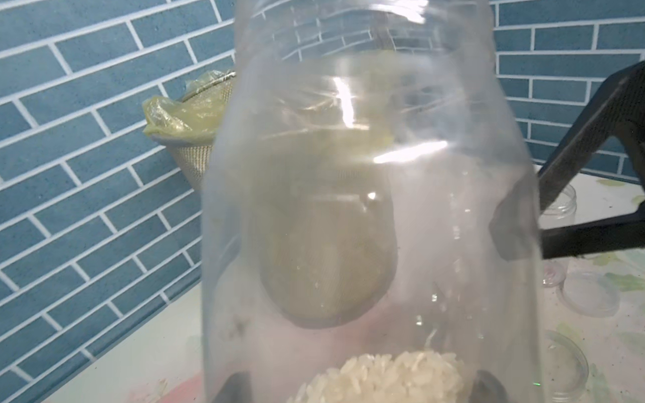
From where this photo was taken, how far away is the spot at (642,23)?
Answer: 16.6 inches.
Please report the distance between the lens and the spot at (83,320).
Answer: 21.9 inches.
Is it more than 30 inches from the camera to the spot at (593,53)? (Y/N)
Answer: N.
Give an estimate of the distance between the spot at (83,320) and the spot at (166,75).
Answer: 14.5 inches.
